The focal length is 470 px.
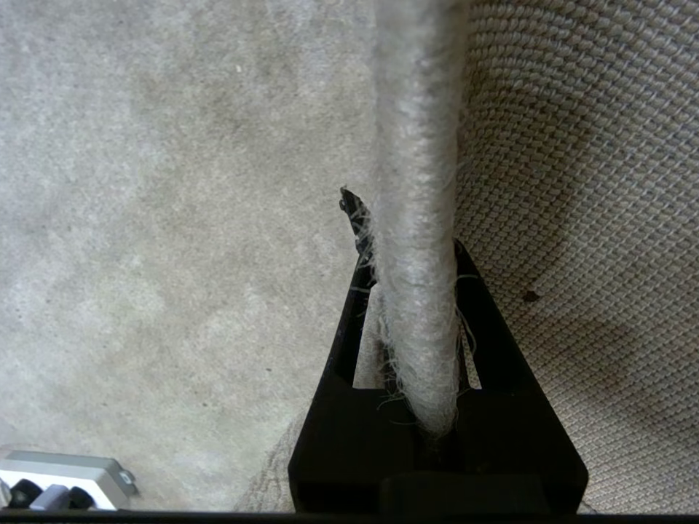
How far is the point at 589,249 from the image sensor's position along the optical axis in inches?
7.58

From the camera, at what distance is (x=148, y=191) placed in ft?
1.071

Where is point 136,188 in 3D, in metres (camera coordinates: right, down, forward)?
(-0.145, -0.050, 0.329)

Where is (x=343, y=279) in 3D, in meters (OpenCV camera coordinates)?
(-0.004, 0.011, 0.306)

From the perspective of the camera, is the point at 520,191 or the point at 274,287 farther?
the point at 274,287

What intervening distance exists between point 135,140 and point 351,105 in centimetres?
15.1

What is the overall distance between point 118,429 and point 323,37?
0.456 meters

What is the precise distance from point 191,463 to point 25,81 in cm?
36.9

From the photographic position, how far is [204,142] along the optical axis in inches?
11.48

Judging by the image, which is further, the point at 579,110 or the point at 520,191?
the point at 520,191

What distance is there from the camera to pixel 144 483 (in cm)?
53.7

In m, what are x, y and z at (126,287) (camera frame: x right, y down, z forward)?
(-0.178, 0.021, 0.386)

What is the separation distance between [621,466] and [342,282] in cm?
18.8

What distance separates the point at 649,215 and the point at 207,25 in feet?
0.763

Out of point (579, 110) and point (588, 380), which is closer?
point (579, 110)

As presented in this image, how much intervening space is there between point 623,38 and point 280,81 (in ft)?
0.543

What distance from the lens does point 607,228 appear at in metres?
0.185

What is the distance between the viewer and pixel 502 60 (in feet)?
0.525

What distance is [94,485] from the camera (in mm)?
500

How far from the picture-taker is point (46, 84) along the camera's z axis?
310mm

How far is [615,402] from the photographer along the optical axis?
8.80 inches

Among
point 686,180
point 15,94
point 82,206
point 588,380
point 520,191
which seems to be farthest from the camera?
point 82,206

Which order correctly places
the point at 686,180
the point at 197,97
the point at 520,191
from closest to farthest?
the point at 686,180, the point at 520,191, the point at 197,97
